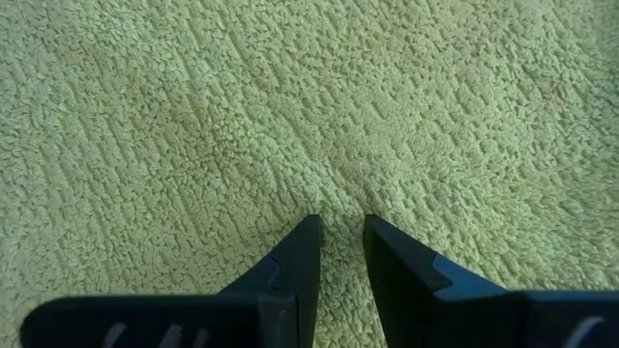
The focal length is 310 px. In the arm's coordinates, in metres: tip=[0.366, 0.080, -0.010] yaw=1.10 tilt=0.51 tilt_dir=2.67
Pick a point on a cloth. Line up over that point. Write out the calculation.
Cloth: at (340, 224)
Spot straight below the gripper: (342, 228)
Offset right in the picture: about 0.000 m
Offset up in the picture: about 0.001 m
Picture right, in the arm's axes = (cos(yaw), sin(yaw)) = (cos(1.10), sin(1.10)) = (0.454, 0.891)
Picture up, in the arm's axes = (-sin(yaw), cos(yaw)) = (-0.891, 0.454)
Move = offset right * picture right + offset up * picture up = 0.000 * (0.454, 0.891) + 0.001 * (-0.891, 0.454) = (-0.001, 0.000) m
Target = tip + move = (0.366, 0.080) + (-0.001, 0.000) = (0.365, 0.080) m
Distance to move = sqrt((-0.001)^2 + 0.000^2) = 0.001 m
Lined up before the move (within 0.02 m)? 0.001 < 0.02, so yes
